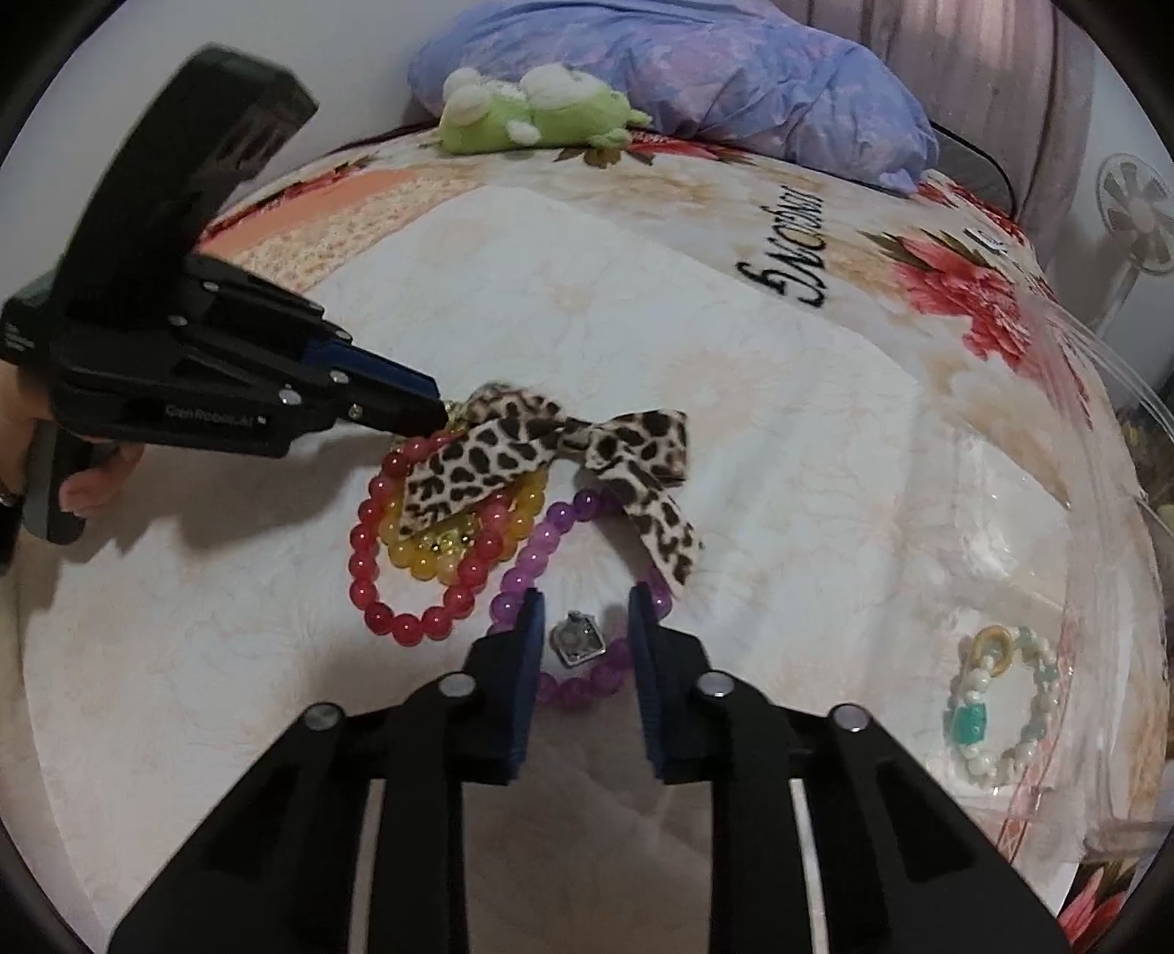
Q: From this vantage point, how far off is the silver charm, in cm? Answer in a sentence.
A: Seen from the camera, the silver charm lies at a depth of 12.7 cm.
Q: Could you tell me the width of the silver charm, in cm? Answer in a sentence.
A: Width-wise, the silver charm comes in at 1.5 cm.
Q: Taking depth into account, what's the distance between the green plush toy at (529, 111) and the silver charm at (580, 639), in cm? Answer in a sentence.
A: The 3D distance between the green plush toy and the silver charm comes to 50.3 cm.
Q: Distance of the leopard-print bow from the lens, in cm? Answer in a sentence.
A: The estimated depth of the leopard-print bow from the camera is 14.7 cm.
